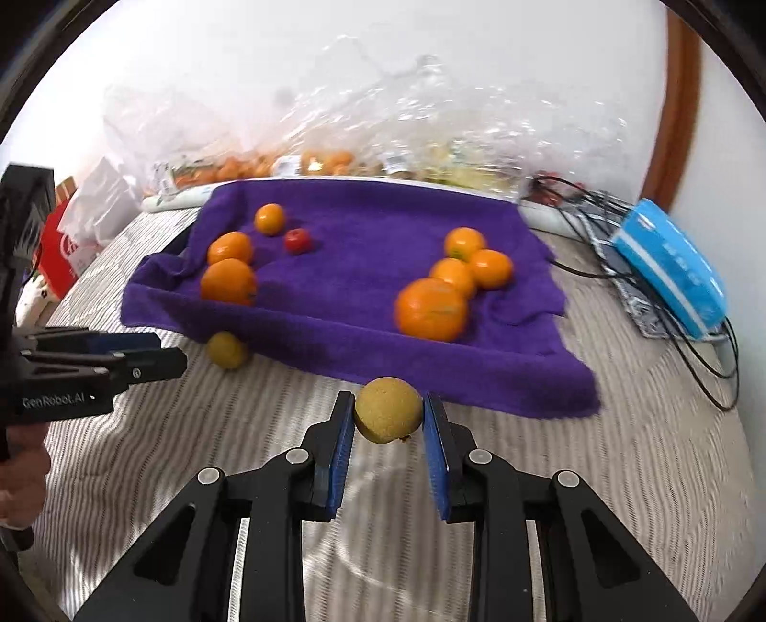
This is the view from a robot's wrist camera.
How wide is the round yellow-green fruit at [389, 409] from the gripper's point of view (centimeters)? Roughly 2.5 cm.
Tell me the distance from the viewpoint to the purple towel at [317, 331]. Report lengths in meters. It's 0.155 m away.
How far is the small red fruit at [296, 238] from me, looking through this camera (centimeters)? 24.2 cm or so.
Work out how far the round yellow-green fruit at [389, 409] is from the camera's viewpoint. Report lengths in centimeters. It's 10.4 cm away.
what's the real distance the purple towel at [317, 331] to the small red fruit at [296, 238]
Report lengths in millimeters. It comes to 126 mm.
